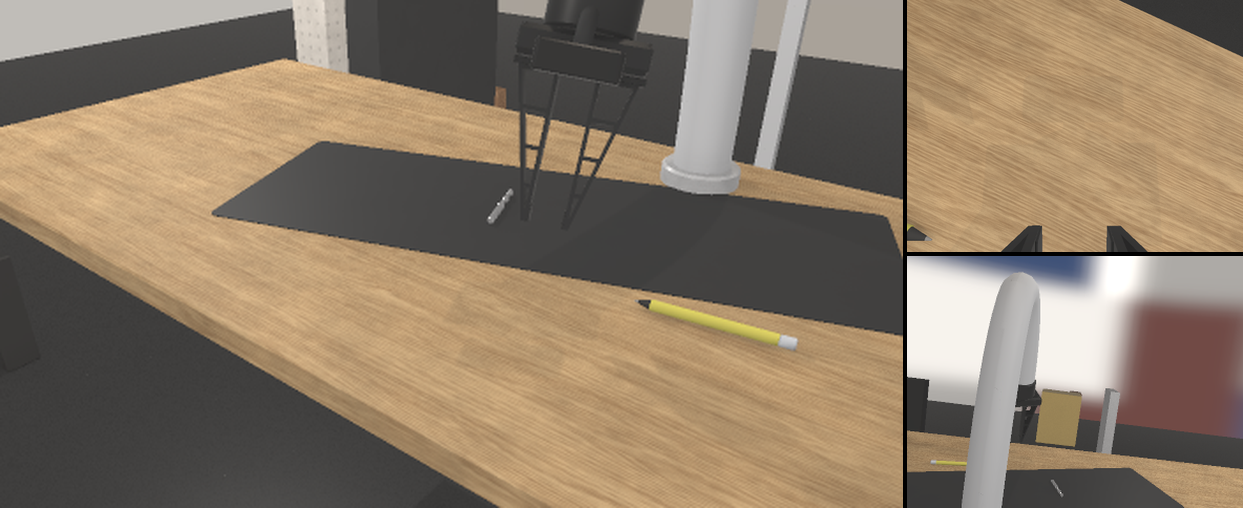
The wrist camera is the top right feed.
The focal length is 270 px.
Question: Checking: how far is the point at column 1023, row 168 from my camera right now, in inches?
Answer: Estimated at 7.6 in.

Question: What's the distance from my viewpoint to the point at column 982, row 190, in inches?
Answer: Somewhere near 7.3 in.

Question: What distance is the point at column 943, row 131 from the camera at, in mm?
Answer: 193 mm from the camera.

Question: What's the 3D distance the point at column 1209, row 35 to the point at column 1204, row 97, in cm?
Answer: My estimate is 116.8 cm.

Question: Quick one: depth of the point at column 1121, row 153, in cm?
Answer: 20.5 cm or so.

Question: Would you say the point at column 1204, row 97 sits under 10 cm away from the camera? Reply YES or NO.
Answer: NO

